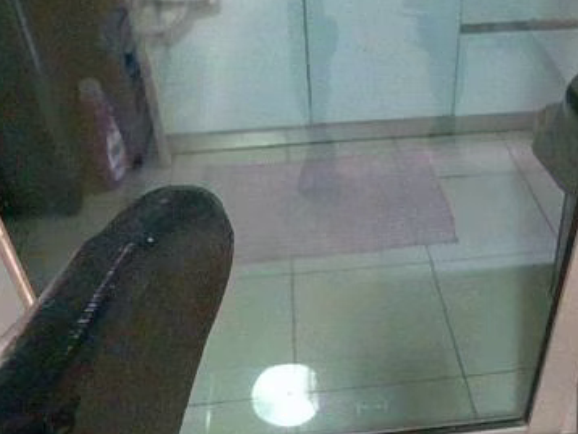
Find the difference in distance from the camera, pixel [275, 317] versus pixel [71, 355]. 0.79m
Find the difference in distance from the camera, pixel [357, 407] versus pixel [196, 308]. 0.81m
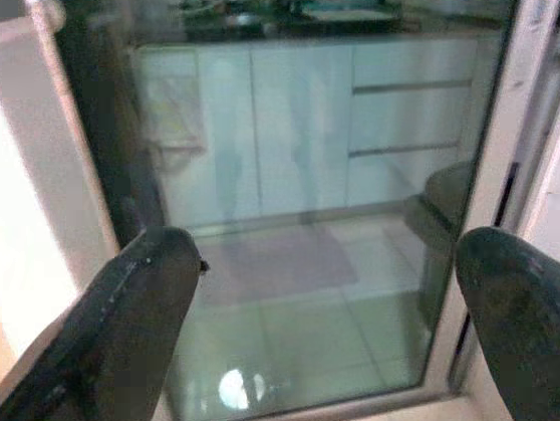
Find the difference in distance from the camera, pixel [249, 328] versus pixel [550, 72]. 0.28m
